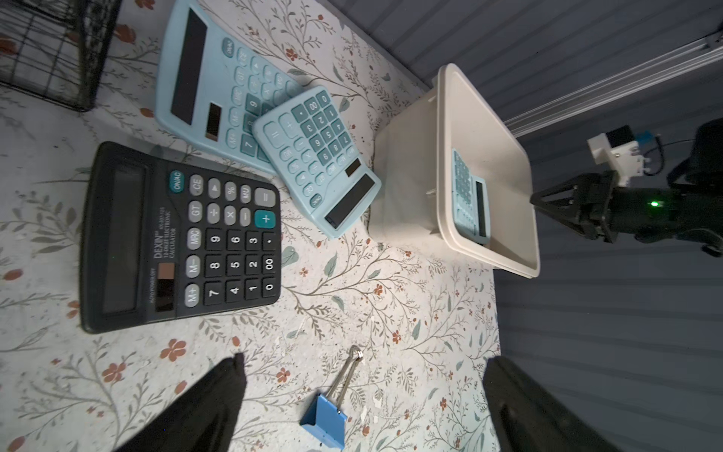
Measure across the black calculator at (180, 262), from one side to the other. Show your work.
True size ≈ 11.6 cm
Edge pixels: (180, 163), (180, 317)
Apparent size = 317 - 163 = 154 px
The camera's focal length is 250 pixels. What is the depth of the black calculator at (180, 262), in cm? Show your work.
Depth = focal length × true size / apparent size = 250 × 11.6 / 154 = 18.8 cm
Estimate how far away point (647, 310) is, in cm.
49.0
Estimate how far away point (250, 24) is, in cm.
29.5
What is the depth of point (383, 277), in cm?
37.9
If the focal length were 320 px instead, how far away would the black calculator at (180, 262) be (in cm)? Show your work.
Depth = focal length × true size / apparent size = 320 × 11.6 / 154 = 24.1 cm
